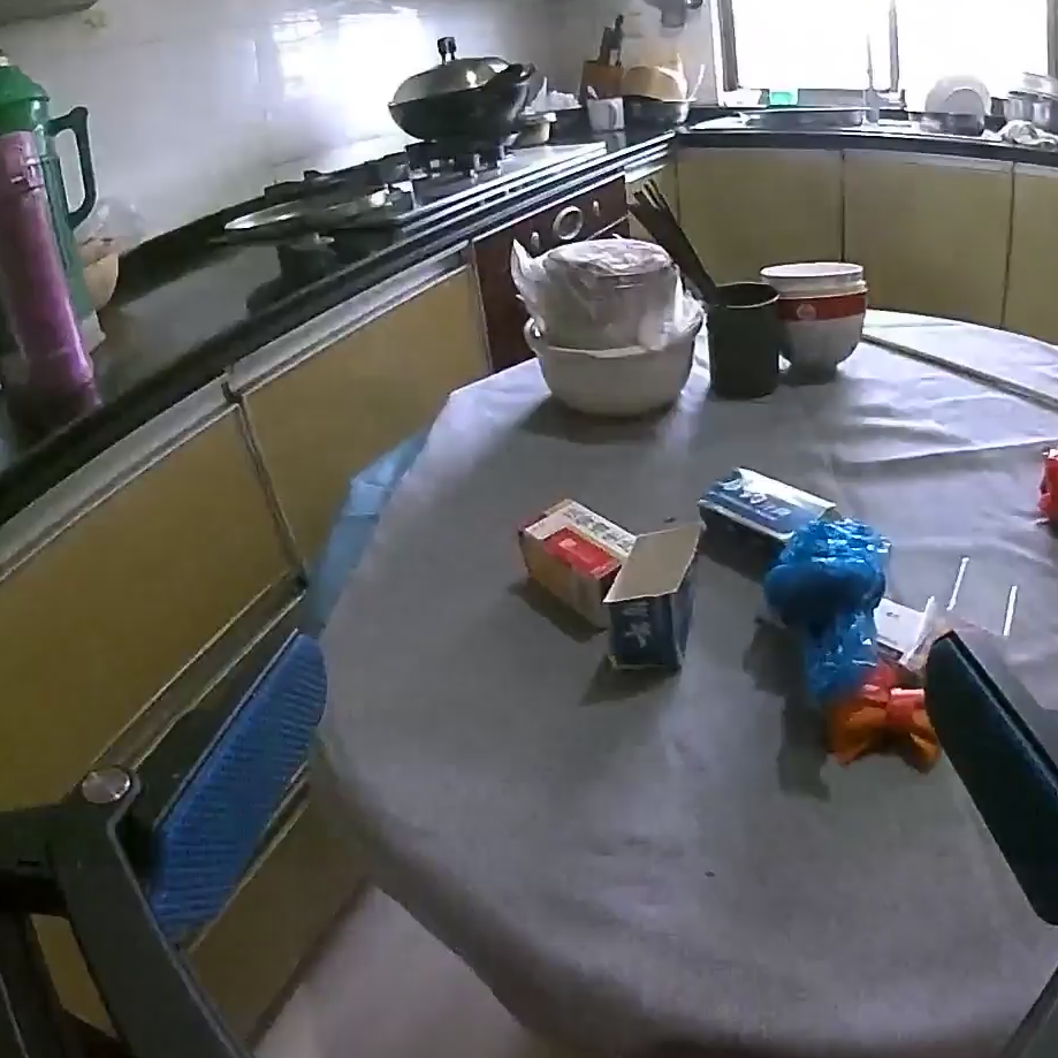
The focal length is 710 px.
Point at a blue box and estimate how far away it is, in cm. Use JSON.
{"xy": [651, 599], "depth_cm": 37.7}
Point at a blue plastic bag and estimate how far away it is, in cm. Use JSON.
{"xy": [823, 584], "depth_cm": 36.6}
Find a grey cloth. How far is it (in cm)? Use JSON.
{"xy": [656, 865], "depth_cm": 29.5}
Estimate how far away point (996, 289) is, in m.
1.556
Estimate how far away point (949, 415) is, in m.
0.650
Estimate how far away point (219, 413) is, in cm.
56.7
